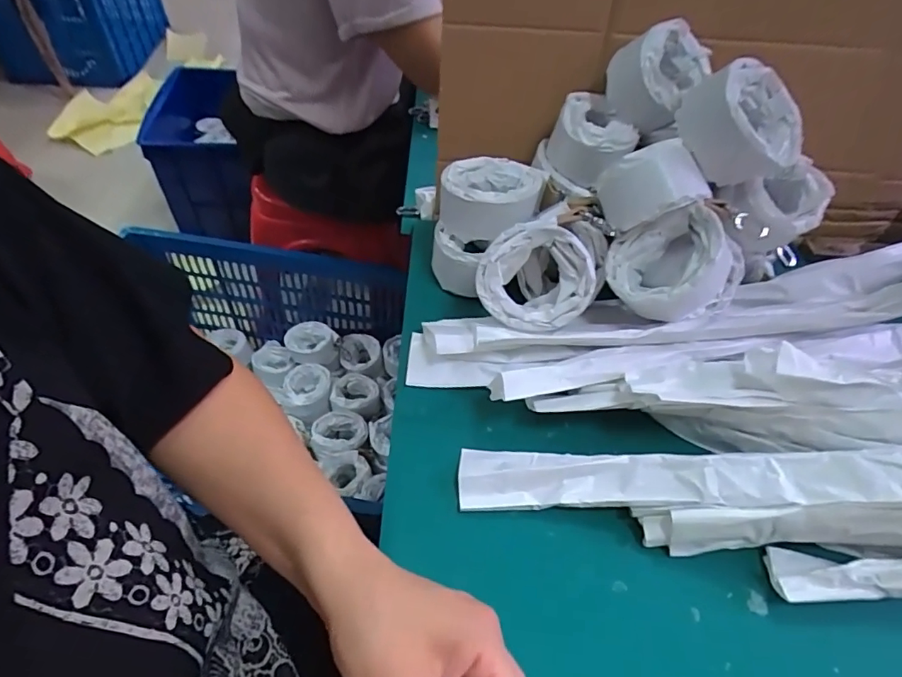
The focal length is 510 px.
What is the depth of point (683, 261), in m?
0.419
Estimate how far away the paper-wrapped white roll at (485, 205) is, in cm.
50.6
